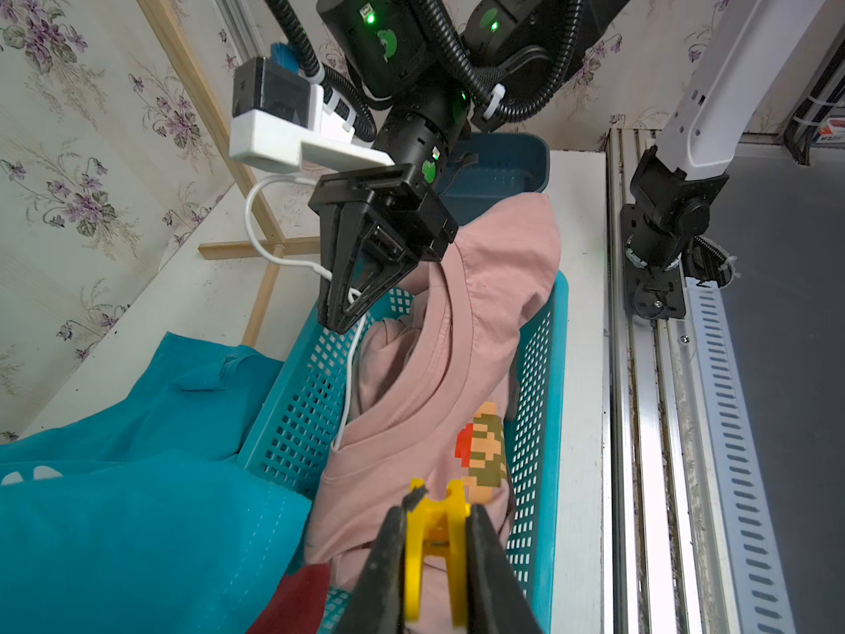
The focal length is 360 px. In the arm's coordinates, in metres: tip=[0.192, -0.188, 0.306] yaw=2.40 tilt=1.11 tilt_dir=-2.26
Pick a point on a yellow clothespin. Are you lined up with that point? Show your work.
Yellow clothespin: pixel (435, 522)
Spot straight below the gripper: (439, 522)
Gap right in the image ≈ -0.001 m
Gap up in the image ≈ 0.000 m
Image right, in the arm's axes = (cos(yaw), sin(yaw)) = (cos(2.40), sin(2.40)) = (-0.737, 0.675)
Image up, in the arm's axes = (-sin(yaw), cos(yaw)) = (-0.675, -0.737)
Move = gap right × image right + gap up × image up = -0.001 × (-0.737, 0.675) + 0.000 × (-0.675, -0.737) = (0.001, -0.001) m
Target = tip + move = (0.192, -0.188) + (0.001, -0.001) = (0.193, -0.189) m
Distance to move = √(0.001² + (-0.001)²) = 0.001 m
Lined up (within 0.02 m)? 0.001 < 0.02, so yes
